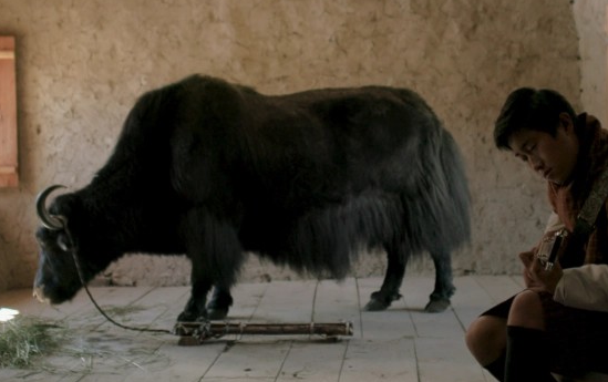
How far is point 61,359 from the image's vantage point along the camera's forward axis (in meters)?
4.82

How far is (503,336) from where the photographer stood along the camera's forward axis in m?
2.68

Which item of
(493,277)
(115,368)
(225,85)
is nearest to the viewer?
(115,368)

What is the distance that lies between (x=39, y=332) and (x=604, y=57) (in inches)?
164

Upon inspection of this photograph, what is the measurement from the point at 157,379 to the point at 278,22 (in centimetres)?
373

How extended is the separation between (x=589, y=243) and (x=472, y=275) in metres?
4.85

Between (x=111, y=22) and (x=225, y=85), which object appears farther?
(x=111, y=22)

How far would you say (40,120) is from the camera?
7.40 meters

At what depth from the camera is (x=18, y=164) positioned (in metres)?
7.35

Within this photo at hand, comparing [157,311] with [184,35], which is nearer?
[157,311]

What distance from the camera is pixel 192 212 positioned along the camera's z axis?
17.9 ft

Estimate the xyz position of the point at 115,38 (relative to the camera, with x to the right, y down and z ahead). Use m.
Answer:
(-1.49, -1.21, 7.36)

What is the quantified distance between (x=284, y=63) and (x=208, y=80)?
1618 millimetres

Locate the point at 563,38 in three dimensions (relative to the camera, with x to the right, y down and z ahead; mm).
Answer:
(2058, -1214, 7207)

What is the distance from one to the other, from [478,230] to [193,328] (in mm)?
3024

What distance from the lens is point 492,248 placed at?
734 cm

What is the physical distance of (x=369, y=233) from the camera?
19.8 ft

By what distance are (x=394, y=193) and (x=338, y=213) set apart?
42 centimetres

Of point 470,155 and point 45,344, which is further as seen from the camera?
point 470,155

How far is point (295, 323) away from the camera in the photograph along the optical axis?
16.5 feet

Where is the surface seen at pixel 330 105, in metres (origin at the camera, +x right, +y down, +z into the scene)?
(0.18, -0.56, 6.08)

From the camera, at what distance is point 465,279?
7.19 meters

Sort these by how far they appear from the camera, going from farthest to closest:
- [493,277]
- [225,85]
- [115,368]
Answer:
[493,277] > [225,85] > [115,368]
